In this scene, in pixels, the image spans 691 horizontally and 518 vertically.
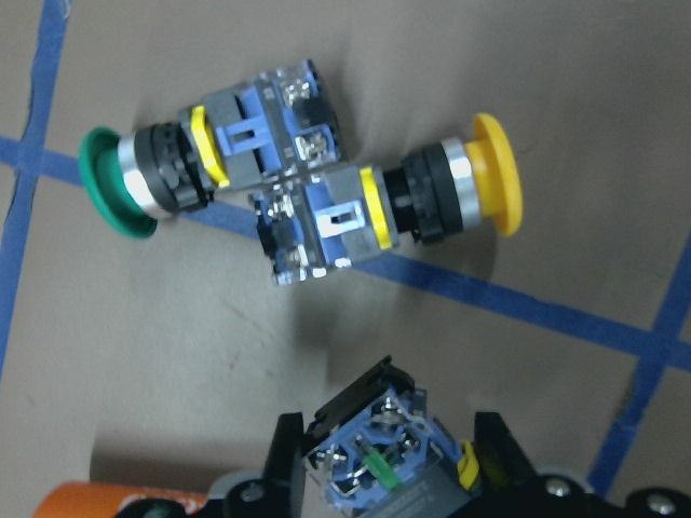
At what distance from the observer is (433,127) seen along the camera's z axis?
17.3cm

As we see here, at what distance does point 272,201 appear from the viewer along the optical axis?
15.1cm

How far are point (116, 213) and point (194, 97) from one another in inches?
2.07

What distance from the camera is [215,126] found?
143 millimetres

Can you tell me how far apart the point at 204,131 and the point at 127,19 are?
7.0cm

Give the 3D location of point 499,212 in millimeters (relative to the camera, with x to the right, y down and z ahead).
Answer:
(45, -15, 151)

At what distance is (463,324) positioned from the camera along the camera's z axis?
18.3 centimetres

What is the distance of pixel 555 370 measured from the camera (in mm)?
184

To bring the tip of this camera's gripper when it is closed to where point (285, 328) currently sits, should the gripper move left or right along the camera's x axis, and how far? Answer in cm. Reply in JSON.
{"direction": "left", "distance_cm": 3.6}

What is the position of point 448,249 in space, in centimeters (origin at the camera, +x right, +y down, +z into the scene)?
(3.6, -0.4, 17.9)

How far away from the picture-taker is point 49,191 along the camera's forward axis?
187mm

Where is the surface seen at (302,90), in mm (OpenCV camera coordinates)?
(-13, -49, 142)

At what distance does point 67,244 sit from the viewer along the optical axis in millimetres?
189

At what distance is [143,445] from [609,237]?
193mm

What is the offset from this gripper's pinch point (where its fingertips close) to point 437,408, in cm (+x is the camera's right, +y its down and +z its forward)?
(2.1, -0.2, 2.9)

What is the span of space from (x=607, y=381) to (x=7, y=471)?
0.241m

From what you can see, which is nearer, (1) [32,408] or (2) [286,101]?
(2) [286,101]

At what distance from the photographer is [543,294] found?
179 mm

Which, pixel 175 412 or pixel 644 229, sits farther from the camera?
pixel 175 412

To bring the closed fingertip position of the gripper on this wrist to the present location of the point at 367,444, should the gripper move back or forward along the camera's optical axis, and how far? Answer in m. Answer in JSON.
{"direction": "back", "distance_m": 0.028}

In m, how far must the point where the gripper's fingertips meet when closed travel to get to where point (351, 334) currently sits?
0.042

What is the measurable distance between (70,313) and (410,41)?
16.1 centimetres

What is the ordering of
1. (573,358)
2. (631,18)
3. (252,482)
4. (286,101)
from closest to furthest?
(252,482) < (286,101) < (631,18) < (573,358)

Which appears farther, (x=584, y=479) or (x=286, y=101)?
(x=584, y=479)

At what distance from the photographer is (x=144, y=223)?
0.166 metres

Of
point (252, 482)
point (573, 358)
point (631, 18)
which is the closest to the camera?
point (252, 482)

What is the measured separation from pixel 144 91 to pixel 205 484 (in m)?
0.153
